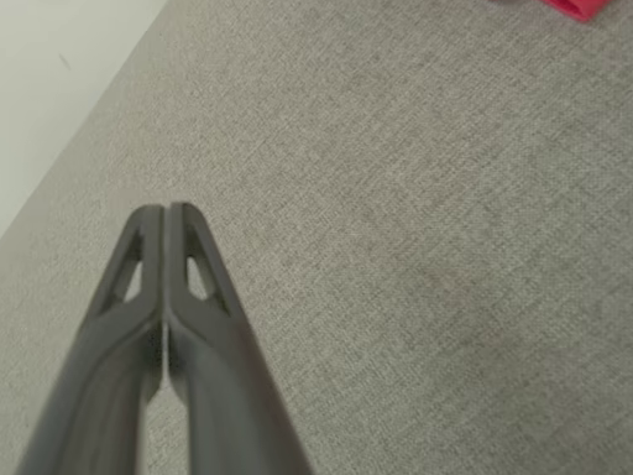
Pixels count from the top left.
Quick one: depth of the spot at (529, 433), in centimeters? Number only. 16.2
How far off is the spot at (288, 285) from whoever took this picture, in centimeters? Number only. 23.0
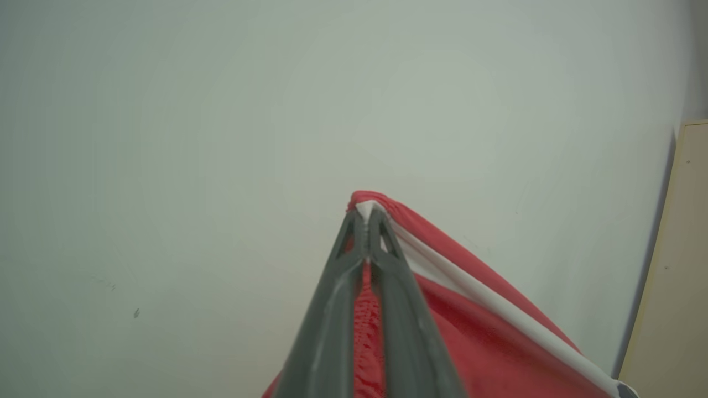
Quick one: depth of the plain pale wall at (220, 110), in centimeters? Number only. 38.8
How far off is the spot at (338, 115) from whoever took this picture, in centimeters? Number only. 45.7
